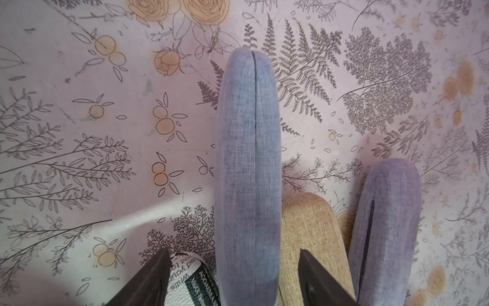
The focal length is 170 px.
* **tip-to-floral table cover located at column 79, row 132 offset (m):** 0.103 to the left; 0.052 up; 0.043 forward
